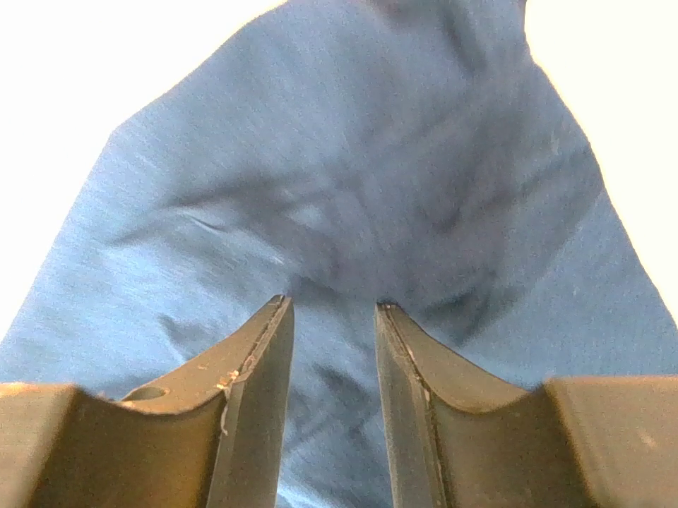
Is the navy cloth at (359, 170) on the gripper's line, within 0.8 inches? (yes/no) No.
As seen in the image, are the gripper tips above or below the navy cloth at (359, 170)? Below.
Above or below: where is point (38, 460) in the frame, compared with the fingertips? Below.
